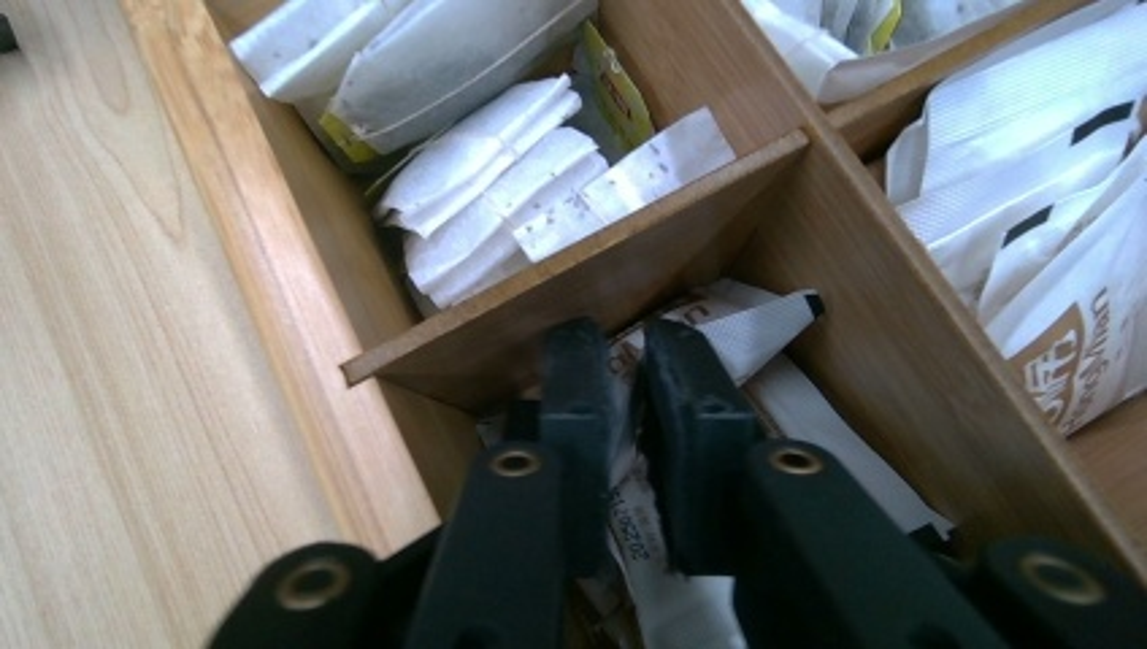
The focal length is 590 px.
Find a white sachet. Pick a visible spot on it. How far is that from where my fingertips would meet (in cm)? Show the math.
Where the fingertips would meet: at (619, 358), depth ~ 11.2 cm
White sachet: at (463, 160), depth ~ 10.5 cm
Forward = object depth - fingertip depth = 10.5 - 11.2 = -0.7 cm
Right of the fingertips ~ -2.8 cm
Down from the fingertips ~ -3.6 cm
Distance = sqrt(forward**2 + right**2 + down**2) = sqrt((-0.7)**2 + (-2.8)**2 + (-3.6)**2) = 4.6 cm
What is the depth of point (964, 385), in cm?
7.6
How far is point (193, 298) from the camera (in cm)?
16.1
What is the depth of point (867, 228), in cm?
8.0
